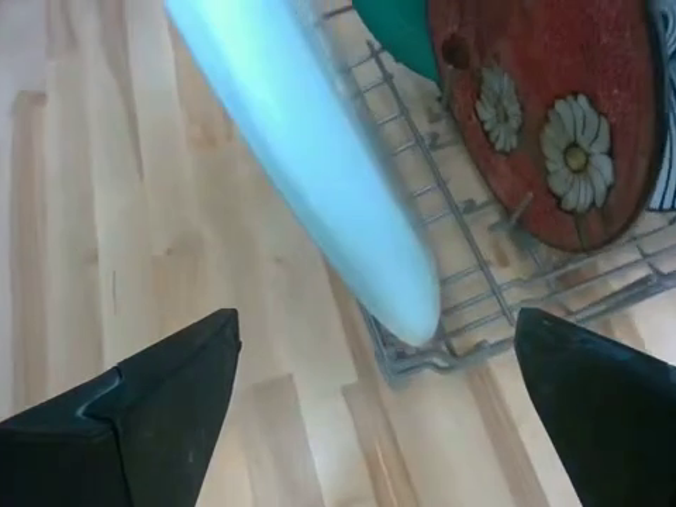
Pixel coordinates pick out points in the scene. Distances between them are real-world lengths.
direct distance the spot at pixel (265, 99)–the spot at pixel (340, 45): 0.369m
Euclidean distance the red flowered plate at (549, 128) to the spot at pixel (462, 449): 0.199m
direct distance the spot at pixel (210, 200)–the pale plate at (311, 169): 0.290m
the red flowered plate at (549, 128) z distance from camera: 0.247m
camera proximity the pale plate at (311, 169) vs the spot at pixel (210, 200): the pale plate at (311, 169)
